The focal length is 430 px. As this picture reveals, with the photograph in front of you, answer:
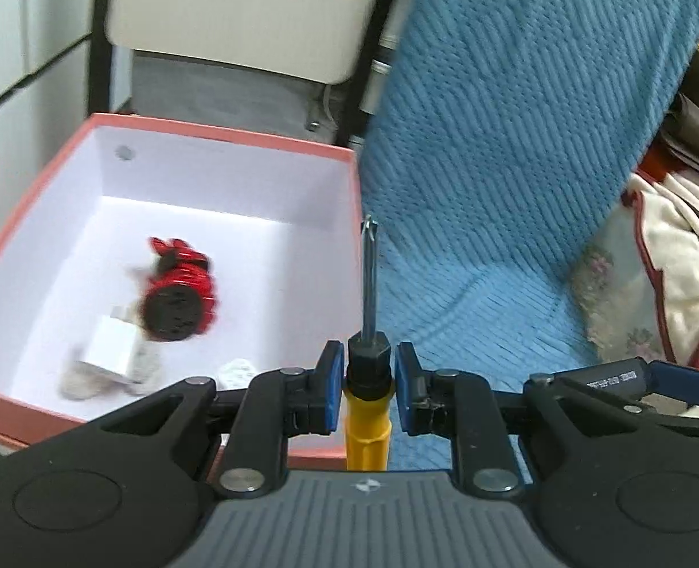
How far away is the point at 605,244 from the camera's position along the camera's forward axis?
54.4 cm

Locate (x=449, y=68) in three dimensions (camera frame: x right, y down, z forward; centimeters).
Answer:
(10.3, -22.2, 40.0)

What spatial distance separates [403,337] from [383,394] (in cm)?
31.9

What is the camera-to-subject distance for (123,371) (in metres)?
0.293

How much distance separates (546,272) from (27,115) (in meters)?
0.784

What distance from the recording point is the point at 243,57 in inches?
16.19

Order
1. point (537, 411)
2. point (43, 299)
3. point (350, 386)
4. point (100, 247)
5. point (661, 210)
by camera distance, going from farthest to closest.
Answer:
point (661, 210), point (100, 247), point (43, 299), point (350, 386), point (537, 411)

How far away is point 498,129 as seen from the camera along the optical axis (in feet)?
1.475

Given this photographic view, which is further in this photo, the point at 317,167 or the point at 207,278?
the point at 317,167

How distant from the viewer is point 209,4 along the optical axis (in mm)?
368

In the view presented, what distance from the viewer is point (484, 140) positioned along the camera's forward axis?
1.506 feet

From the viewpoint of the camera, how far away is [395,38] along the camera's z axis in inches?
15.59

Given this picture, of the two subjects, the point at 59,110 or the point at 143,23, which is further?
the point at 59,110

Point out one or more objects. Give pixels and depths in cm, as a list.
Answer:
- screwdriver (368, 351): 13.8 cm
- white block (110, 349): 28.9 cm
- pink box (16, 225): 28.2 cm

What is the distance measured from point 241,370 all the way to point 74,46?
0.564 m

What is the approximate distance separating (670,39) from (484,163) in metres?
0.302

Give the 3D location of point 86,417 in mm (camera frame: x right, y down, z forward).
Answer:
(-222, 116, 303)

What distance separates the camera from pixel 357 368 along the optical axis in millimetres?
137
